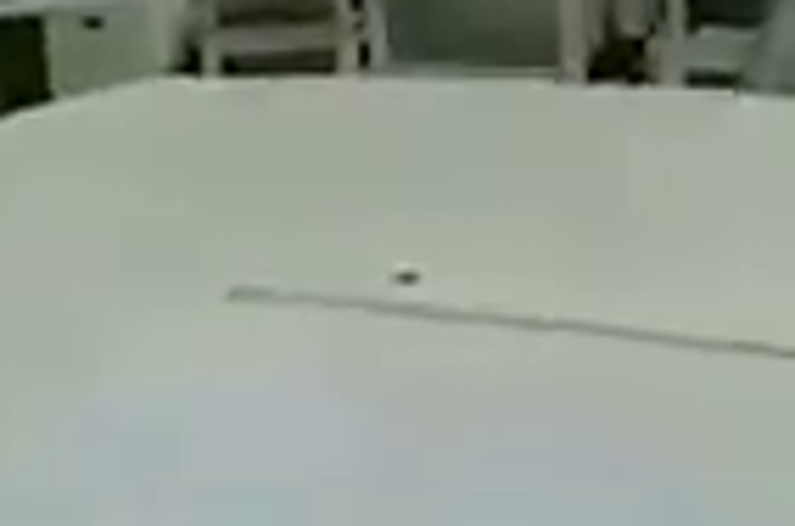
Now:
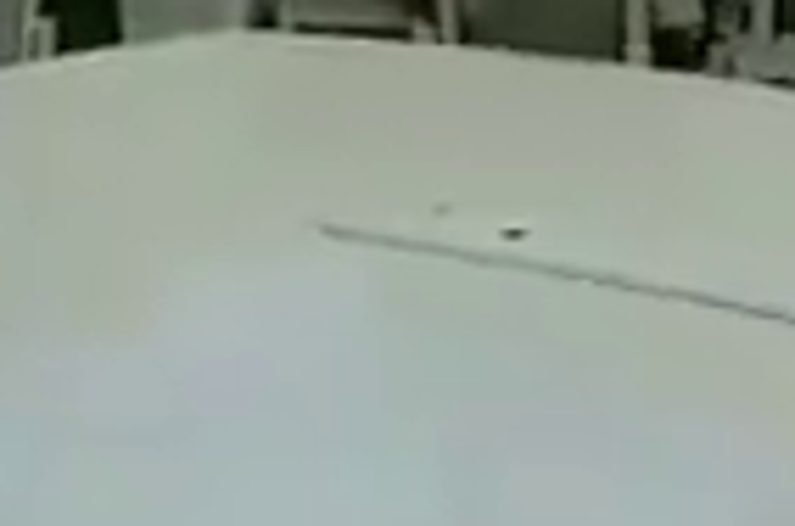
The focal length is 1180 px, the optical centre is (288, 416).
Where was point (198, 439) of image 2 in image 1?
[125, 524]
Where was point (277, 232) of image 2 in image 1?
[198, 297]
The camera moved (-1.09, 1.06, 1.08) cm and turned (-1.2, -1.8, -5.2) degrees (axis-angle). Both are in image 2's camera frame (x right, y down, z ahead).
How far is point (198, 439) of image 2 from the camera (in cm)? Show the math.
Same point in image 1: (125, 524)
Lens distortion: small
Without the rotation = (125, 524) rotated by (1.2, 1.8, 5.2) degrees = (155, 485)
Shift in y = 485 − 439 = 46 px
Pixels from centre = 485 − 416 = 69 px
Depth = (focal length × move down − pixels from centre × move ahead) ÷ shift = (1180 × 1.06 − 69 × 1.08) ÷ 46 = (1250.8 − 74.52) ÷ 46 = 1176.28 ÷ 46 = 25.6 cm
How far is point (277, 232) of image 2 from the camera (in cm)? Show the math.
Same point in image 1: (198, 297)
Lens distortion: small
Without the rotation = (198, 297) rotated by (1.2, 1.8, 5.2) degrees = (247, 266)
Shift in y = 266 − 232 = 34 px
Pixels from centre = 266 − 416 = -150 px
Depth = (focal length × move down − pixels from centre × move ahead) ÷ shift = (1180 × 1.06 − (-150) × 1.08) ÷ 34 = (1250.8 − (-162)) ÷ 34 = 1412.8 ÷ 34 = 41.6 cm
